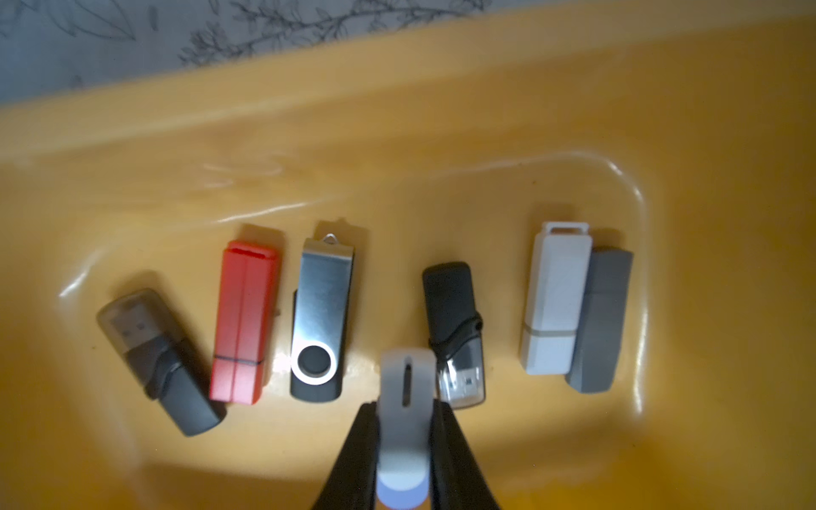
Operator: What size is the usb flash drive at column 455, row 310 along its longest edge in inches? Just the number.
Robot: 2.1
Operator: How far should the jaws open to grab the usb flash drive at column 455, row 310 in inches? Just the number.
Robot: 0.7
